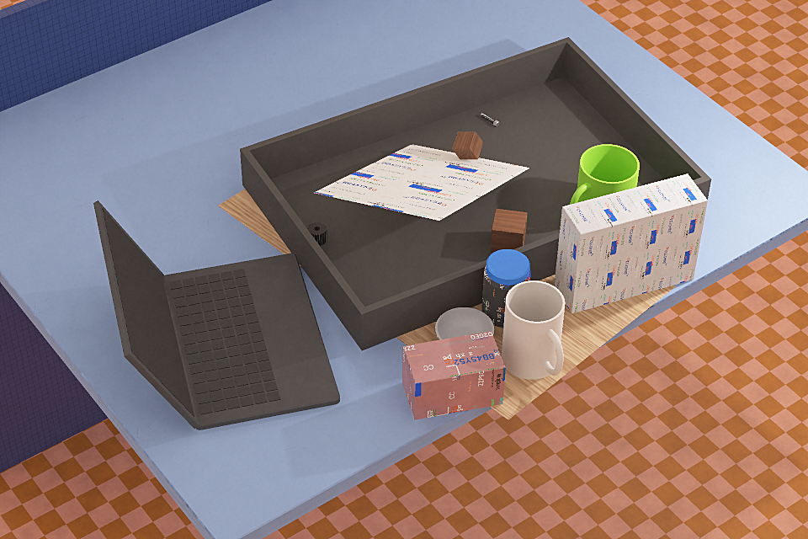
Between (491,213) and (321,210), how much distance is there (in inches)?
10.38

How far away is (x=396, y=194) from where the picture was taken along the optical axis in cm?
257.1

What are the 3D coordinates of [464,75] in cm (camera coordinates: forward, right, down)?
(281.9, 9.7, -31.3)

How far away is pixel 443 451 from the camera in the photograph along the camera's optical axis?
343.7 centimetres

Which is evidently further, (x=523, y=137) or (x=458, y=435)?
(x=458, y=435)

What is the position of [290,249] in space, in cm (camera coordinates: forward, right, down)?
(262.8, -17.0, -3.0)

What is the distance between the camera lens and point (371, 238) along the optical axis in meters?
2.650

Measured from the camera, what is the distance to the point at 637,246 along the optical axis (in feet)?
8.194

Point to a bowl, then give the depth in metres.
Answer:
(462, 322), 2.523 metres

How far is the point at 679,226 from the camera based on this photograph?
2502 millimetres

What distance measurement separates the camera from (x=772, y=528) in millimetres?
3314

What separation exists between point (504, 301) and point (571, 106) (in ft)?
1.724

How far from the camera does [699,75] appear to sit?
14.074 feet

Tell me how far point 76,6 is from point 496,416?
1221 millimetres

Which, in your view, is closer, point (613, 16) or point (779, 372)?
point (779, 372)

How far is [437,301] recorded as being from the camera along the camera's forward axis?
2503mm

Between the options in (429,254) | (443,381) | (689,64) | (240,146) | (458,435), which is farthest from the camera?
(689,64)

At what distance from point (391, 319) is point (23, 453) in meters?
1.202

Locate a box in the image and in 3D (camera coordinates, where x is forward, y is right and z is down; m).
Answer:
[453,375], at (2.358, 0.066, 0.143)
